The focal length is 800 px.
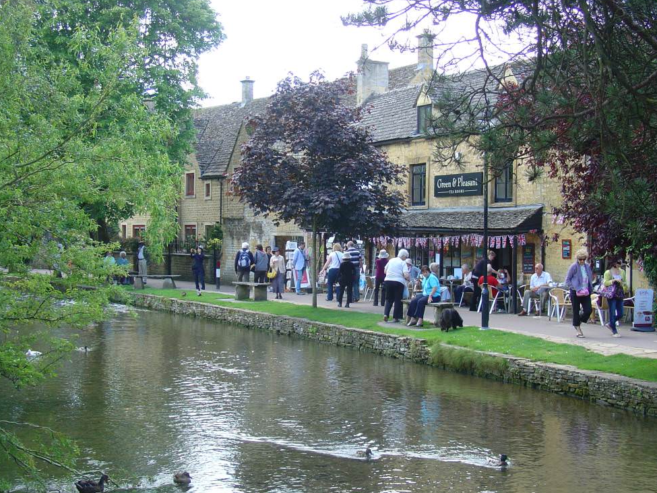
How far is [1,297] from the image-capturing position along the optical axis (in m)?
7.63

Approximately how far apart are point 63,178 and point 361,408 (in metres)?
6.49

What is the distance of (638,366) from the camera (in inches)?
533

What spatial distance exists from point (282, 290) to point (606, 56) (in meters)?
22.4

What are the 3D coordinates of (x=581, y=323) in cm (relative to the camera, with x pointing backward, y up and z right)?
(-2143, -207, 682)

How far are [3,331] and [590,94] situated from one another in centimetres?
748

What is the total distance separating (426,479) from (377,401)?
4106mm

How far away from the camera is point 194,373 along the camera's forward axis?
1555 cm

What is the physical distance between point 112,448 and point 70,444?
2.25m

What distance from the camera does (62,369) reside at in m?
15.6

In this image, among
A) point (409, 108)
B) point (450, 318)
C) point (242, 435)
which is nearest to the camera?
point (242, 435)

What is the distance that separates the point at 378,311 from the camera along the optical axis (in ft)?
78.6

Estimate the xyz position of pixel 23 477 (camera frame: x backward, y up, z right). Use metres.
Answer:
(-8.85, -2.57, -3.39)

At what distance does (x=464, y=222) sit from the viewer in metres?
26.1

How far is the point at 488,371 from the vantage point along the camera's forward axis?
15244 millimetres

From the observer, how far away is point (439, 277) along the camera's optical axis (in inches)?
1117

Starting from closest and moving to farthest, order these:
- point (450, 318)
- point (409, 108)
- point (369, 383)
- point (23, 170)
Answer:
point (23, 170), point (369, 383), point (450, 318), point (409, 108)

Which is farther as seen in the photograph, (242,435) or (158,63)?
(158,63)

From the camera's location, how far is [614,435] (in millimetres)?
11109

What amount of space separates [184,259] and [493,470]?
112 ft

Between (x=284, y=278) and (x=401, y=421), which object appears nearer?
(x=401, y=421)

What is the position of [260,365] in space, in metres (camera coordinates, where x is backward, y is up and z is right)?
(-16.53, -2.47, -1.41)
